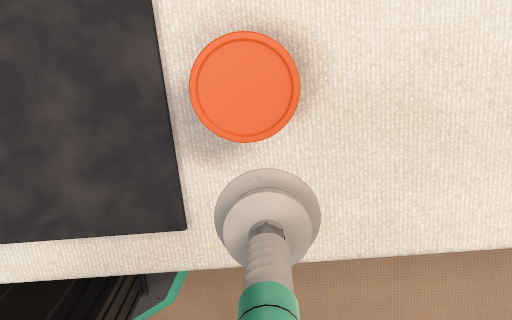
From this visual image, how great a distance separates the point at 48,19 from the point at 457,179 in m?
0.40

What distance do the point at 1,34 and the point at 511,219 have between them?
0.51 m

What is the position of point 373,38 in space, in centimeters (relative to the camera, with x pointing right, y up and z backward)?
(10.3, 10.6, -39.3)

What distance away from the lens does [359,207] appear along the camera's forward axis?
0.44 m

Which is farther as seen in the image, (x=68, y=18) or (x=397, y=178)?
(x=397, y=178)

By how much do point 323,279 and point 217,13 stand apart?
3.442ft

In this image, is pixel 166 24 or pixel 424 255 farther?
pixel 424 255

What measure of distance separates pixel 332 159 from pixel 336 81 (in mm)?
74

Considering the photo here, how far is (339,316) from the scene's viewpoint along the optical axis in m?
1.34

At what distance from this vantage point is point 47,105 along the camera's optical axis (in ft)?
1.35

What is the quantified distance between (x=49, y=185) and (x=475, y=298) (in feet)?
4.15

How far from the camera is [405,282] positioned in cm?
129.4

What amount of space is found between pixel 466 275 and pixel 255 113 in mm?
1172

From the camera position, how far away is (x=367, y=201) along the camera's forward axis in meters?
0.44

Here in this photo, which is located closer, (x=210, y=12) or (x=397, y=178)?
(x=210, y=12)

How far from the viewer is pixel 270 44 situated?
327 mm

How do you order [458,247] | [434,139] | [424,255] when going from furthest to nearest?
[424,255] > [458,247] > [434,139]

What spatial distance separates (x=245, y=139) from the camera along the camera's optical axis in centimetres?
35.0

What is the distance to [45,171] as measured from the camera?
433 millimetres

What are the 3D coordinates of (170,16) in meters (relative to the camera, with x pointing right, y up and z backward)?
(-0.075, 0.125, -0.391)

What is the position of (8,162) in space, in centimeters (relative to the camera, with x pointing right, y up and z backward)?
(-23.8, -0.2, -43.1)

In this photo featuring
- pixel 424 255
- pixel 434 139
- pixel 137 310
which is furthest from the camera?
pixel 424 255

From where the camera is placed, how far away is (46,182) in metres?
0.44
